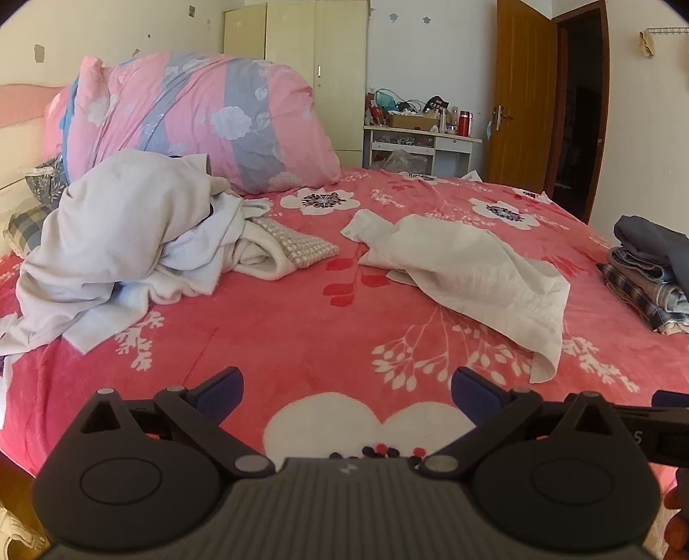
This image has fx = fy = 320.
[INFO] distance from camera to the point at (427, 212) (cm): 83.6
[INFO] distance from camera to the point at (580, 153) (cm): 226.7
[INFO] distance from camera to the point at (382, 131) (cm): 213.2
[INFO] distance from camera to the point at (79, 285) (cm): 36.1
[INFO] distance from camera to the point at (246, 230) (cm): 52.0
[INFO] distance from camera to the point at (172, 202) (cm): 45.0
